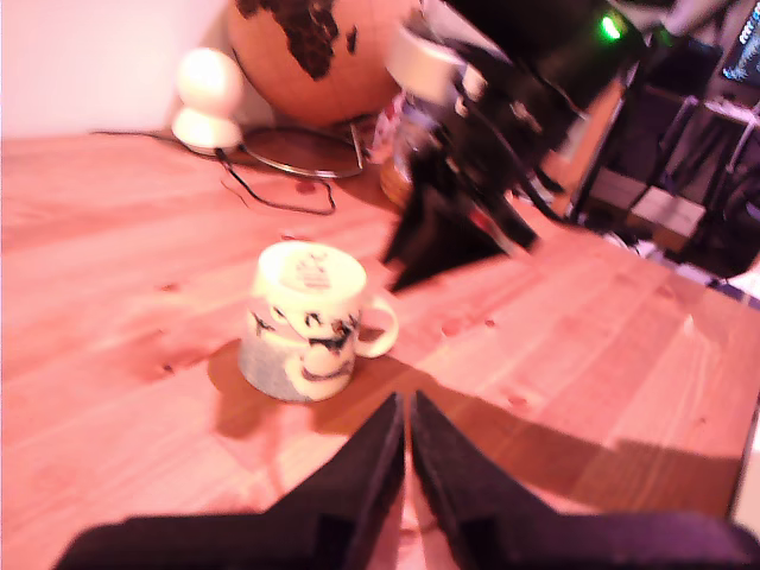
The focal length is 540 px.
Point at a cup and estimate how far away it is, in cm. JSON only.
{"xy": [302, 344], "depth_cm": 33.9}
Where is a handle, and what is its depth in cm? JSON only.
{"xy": [373, 349], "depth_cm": 41.9}
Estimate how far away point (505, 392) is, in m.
0.426
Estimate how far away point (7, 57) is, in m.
0.558
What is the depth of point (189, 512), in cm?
28.3
